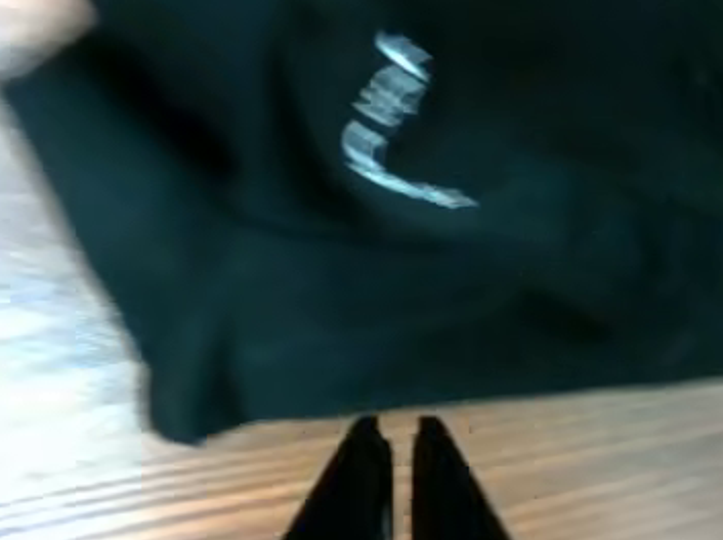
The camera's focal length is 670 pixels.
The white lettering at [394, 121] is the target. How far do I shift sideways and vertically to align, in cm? 0.2 cm to the left / 2.1 cm up
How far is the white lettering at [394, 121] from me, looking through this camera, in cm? 16.3 cm
